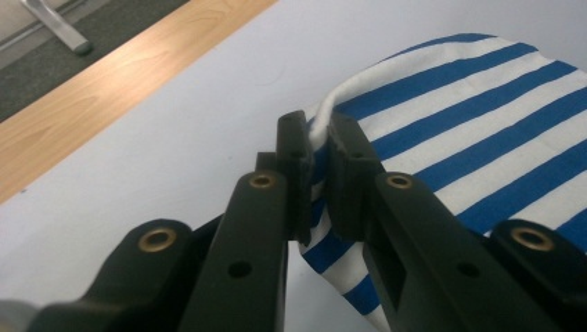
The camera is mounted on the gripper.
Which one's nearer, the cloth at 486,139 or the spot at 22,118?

cloth at 486,139

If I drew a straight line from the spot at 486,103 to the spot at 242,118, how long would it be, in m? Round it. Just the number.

0.18

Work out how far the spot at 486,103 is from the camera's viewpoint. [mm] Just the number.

153

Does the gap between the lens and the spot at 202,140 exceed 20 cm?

Yes.

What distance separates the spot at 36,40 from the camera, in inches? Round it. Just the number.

49

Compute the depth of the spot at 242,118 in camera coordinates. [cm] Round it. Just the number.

26

